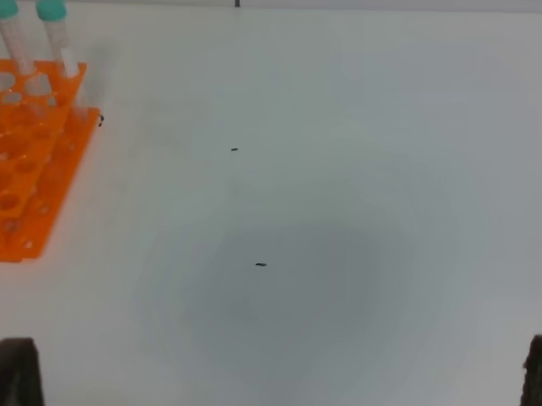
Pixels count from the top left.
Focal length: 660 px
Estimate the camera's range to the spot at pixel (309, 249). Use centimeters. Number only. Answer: 47.8
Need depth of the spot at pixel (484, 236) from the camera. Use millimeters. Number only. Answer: 489
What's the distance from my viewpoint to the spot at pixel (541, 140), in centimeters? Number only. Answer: 56.1
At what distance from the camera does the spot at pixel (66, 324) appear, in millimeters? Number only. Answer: 432
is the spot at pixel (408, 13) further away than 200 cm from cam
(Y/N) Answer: N
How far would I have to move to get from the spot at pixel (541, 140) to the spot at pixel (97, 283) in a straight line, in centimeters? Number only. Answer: 37.8
